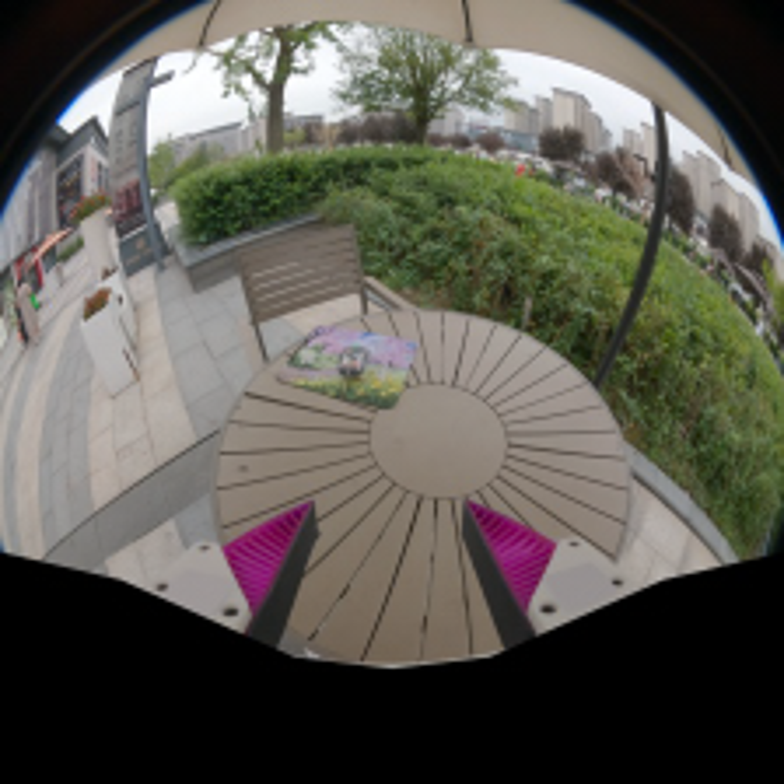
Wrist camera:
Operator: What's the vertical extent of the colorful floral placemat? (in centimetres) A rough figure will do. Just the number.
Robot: 3
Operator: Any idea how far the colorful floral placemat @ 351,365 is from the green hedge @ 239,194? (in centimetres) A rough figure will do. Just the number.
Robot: 317
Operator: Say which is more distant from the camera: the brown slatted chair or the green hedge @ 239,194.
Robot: green hedge
